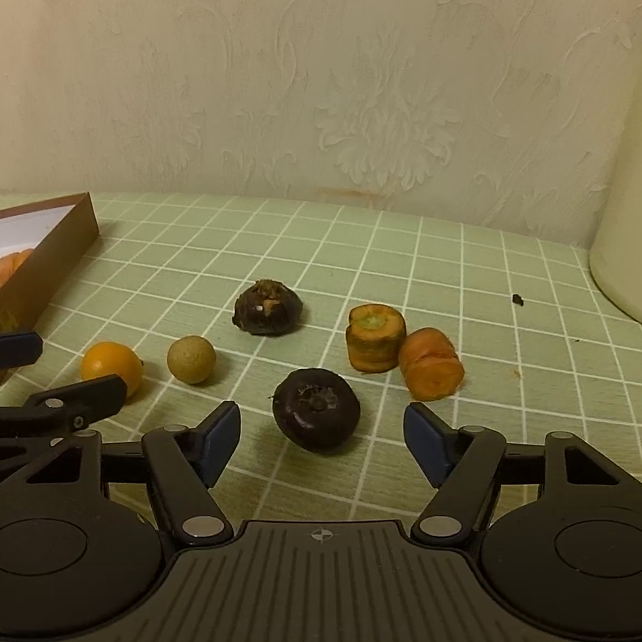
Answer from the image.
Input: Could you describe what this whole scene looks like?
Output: Several small round or stubby pieces that look like fruits and vegetables are spread on a green surface with a white grid pattern, in front of a pale wall with an embossed floral design. Some are dark, some are orange and one is tan. Black gripper parts fill the foreground, and part of a box shows at the left edge.
Input: For a two-finger grasp, how wide is the dark round fruit at pixel (316, 408)?
Output: 1.6 inches.
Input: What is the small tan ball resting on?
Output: The green grid-patterned surface
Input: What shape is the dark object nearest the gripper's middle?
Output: Round and slightly flattened
